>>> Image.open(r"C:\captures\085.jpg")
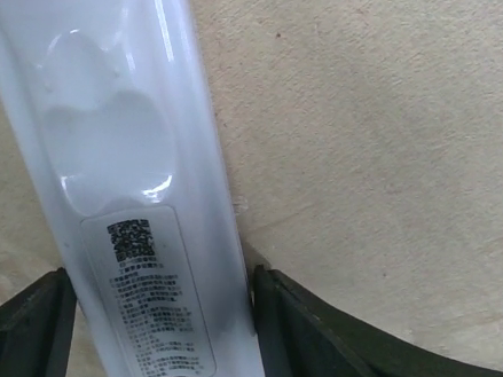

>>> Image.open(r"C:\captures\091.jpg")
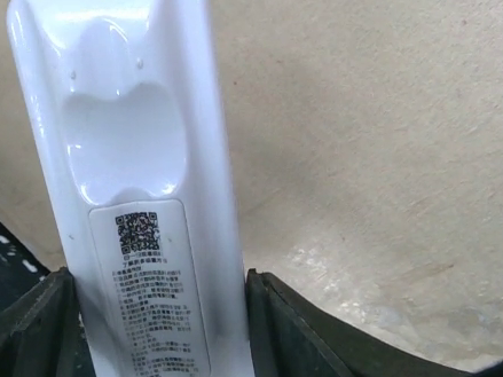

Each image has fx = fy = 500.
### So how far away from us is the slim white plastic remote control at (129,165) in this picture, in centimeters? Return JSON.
{"value_cm": 11.7}

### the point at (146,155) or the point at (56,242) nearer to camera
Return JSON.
{"value": "point at (146,155)"}

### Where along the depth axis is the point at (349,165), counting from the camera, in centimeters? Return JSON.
{"value_cm": 20.8}

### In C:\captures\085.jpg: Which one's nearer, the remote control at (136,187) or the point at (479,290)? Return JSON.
{"value": "remote control at (136,187)"}

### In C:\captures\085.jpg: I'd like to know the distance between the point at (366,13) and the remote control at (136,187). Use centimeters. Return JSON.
{"value_cm": 6.9}

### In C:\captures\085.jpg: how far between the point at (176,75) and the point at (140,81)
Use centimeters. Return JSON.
{"value_cm": 0.9}

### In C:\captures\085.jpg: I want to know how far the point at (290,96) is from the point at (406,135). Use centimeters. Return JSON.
{"value_cm": 3.2}

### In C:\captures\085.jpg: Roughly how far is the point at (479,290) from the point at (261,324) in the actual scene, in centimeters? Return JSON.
{"value_cm": 6.9}

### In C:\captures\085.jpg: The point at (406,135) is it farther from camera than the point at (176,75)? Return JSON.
{"value": true}

